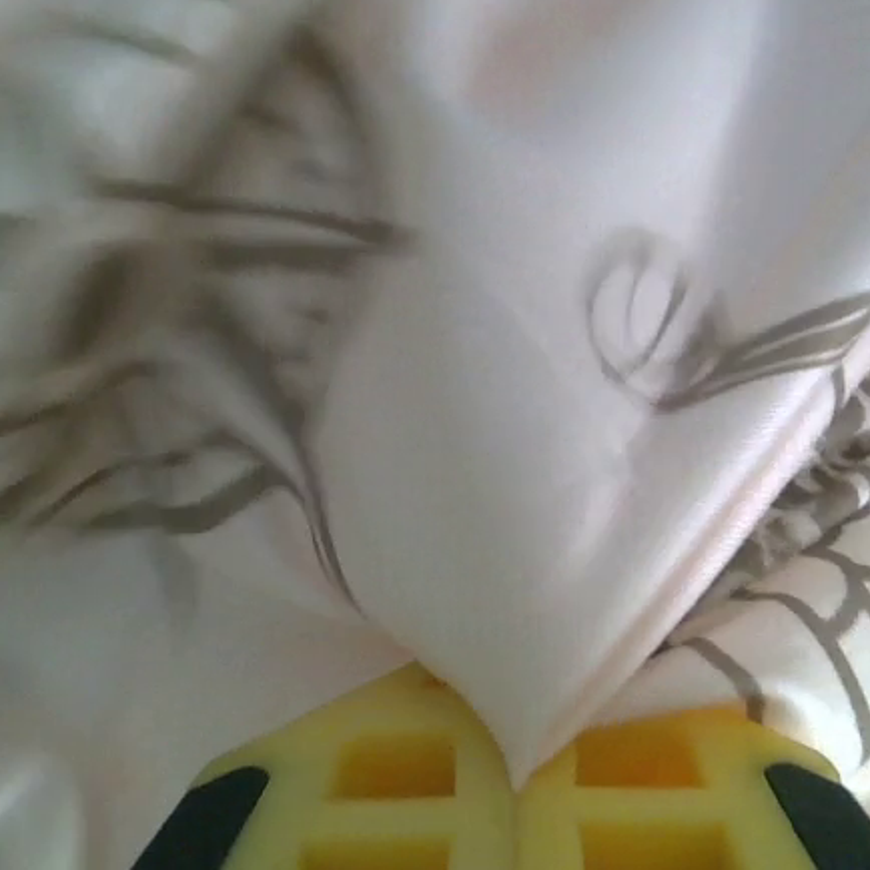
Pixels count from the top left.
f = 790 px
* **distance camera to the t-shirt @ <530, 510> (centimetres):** 7.5
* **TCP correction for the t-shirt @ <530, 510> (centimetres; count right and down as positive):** (0.2, -2.9)
